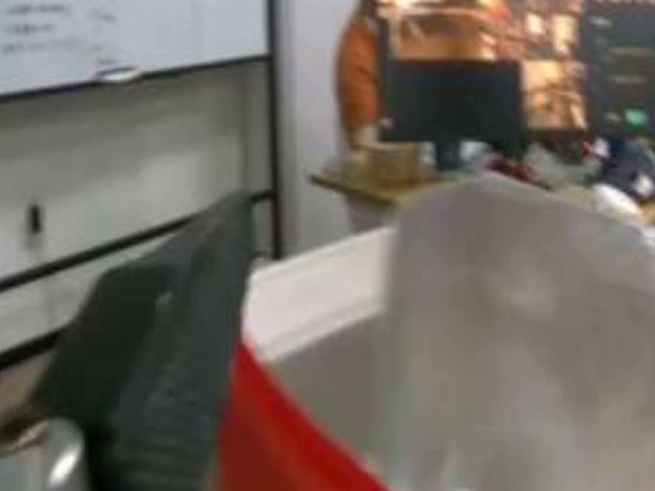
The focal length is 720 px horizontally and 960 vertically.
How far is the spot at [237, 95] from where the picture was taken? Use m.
3.2
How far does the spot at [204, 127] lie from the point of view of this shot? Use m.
3.1
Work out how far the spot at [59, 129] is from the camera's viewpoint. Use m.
2.6
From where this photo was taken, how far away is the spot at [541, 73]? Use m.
1.4
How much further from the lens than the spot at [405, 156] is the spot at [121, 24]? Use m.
0.9
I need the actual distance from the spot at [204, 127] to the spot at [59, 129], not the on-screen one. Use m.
0.6
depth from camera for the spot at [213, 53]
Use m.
2.8
